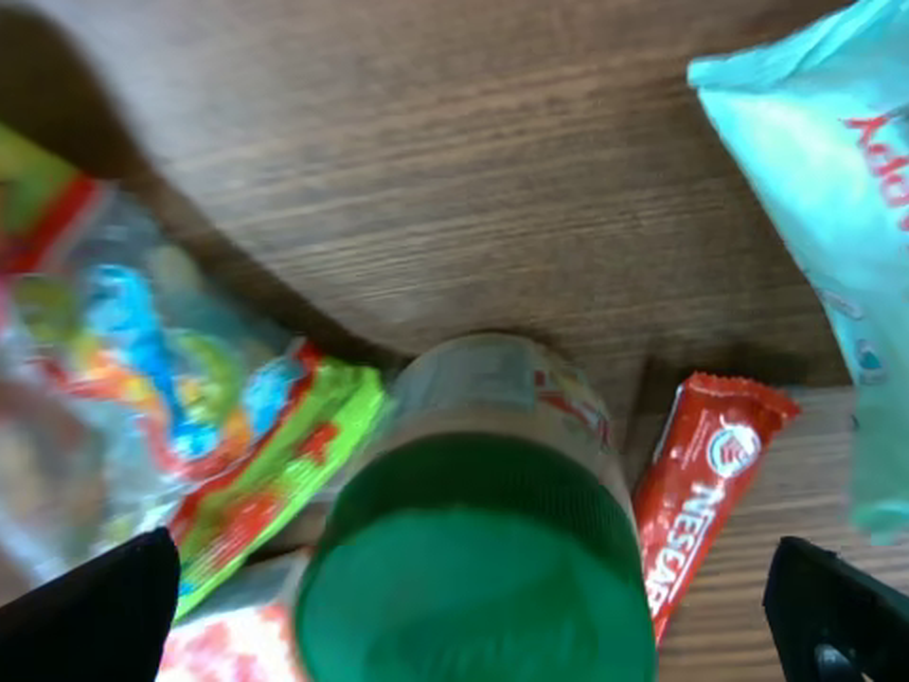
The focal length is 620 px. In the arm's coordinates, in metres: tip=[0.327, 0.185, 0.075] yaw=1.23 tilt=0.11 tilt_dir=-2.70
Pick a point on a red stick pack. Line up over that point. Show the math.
Red stick pack: pixel (703, 482)
Going straight down, the gripper lands at: (473, 538)
Error right in the picture ≈ 0.058 m
Error up in the picture ≈ -0.030 m, after correcting for the viewing angle (in raw pixels, the point is above the landing spot)
Picture right, in the arm's axes = (cos(yaw), sin(yaw)) = (cos(1.23), sin(1.23)) = (0.334, 0.942)
Picture up, in the arm's axes = (-sin(yaw), cos(yaw)) = (-0.942, 0.334)
Move = error right · picture right + error up · picture up = 0.058 · (0.334, 0.942) + (-0.030) · (-0.942, 0.334) = (0.048, 0.045) m
Goal = tip + move = (0.327, 0.185) + (0.048, 0.045) = (0.375, 0.230) m
Distance to move = √(0.048² + 0.045²) = 0.066 m
Lined up to begin with (within 0.02 m)? 0.066 ≥ 0.02, so no
